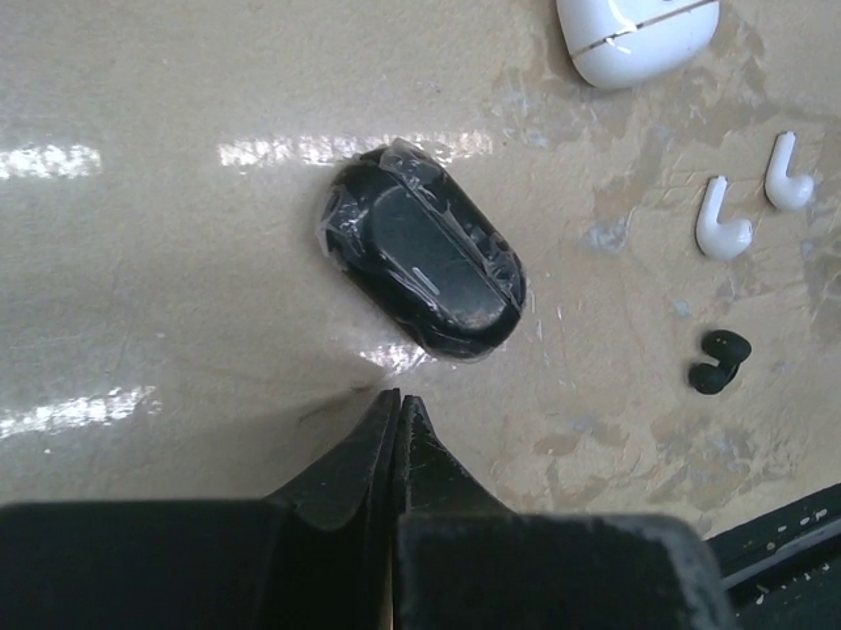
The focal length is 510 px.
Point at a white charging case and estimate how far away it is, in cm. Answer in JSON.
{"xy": [623, 42], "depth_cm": 14.9}
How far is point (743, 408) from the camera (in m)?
0.223
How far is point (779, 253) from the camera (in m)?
0.218
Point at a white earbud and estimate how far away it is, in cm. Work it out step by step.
Location: (723, 242)
Opposite edges: (704, 198), (737, 255)
Size in pixels = √((737 − 704)² + (255 − 198)²) = 66 px
True size ≈ 2.5 cm
Distance = focal length × true size ÷ size in pixels = 510 × 2.5 ÷ 66 = 19.3 cm
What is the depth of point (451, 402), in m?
0.169
